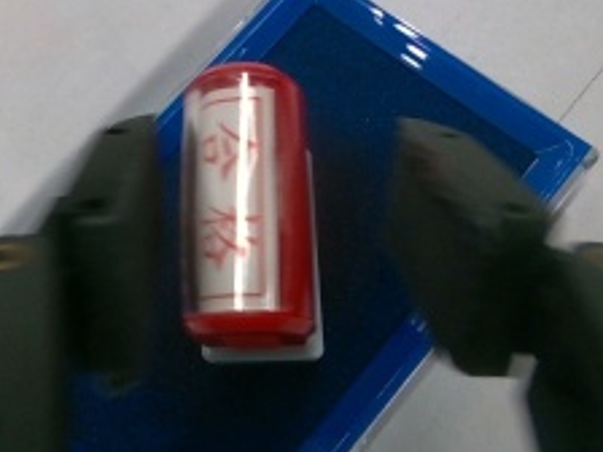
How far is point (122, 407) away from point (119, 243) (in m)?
0.061

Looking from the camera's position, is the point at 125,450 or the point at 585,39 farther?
the point at 585,39

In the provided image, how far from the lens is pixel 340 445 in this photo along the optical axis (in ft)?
0.398

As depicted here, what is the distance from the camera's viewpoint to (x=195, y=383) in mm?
125

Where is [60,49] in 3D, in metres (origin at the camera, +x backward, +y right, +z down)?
(-0.163, -0.070, -0.052)

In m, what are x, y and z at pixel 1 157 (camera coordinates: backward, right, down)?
(-0.154, -0.084, -0.019)

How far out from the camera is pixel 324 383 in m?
0.125

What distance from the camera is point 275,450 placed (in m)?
0.121

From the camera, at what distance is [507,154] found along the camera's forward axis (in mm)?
139

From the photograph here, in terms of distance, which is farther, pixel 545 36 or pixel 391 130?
pixel 545 36

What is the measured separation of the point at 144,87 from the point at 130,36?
0.69 inches

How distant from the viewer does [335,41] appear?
14.7 cm

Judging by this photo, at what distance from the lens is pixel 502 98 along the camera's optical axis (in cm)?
14.1

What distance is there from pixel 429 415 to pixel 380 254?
39 millimetres

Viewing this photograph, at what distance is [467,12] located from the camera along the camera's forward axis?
0.543 ft

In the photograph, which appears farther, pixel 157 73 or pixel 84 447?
pixel 157 73

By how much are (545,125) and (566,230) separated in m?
0.028

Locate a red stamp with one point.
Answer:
(251, 213)
